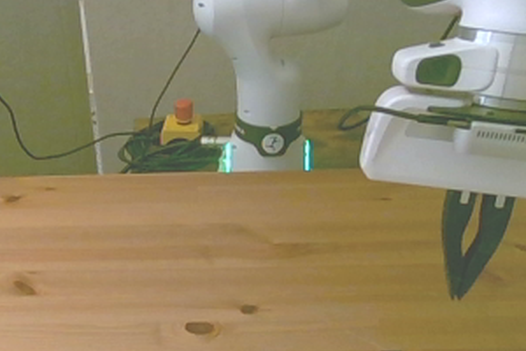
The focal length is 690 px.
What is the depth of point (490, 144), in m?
0.534
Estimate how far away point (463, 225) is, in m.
0.564
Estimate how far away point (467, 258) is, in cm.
58.1
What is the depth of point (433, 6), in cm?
56.2
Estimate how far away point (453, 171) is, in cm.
54.5
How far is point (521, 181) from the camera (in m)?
0.537
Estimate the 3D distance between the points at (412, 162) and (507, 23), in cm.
11.9
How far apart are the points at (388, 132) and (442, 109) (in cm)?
4.2
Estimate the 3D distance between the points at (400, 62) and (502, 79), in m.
0.072
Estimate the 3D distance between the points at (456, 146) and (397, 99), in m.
0.061
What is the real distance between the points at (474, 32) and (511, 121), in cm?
7.1
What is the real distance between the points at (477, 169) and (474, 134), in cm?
2.8
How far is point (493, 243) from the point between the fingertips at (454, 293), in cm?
5.8
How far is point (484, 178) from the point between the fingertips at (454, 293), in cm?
11.0
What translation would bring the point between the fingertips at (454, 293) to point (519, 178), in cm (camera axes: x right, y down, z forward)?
2.6, -9.5, -5.9
